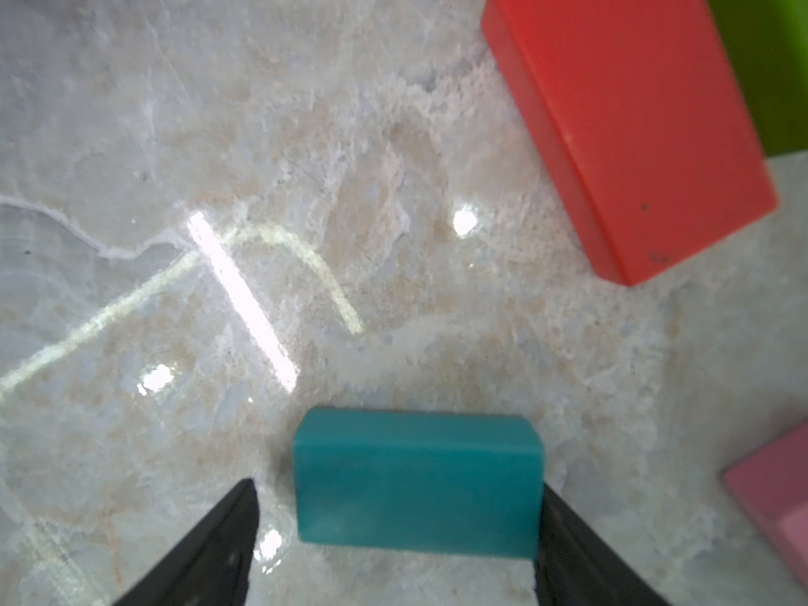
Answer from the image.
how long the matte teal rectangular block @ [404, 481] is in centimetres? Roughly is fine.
6 centimetres
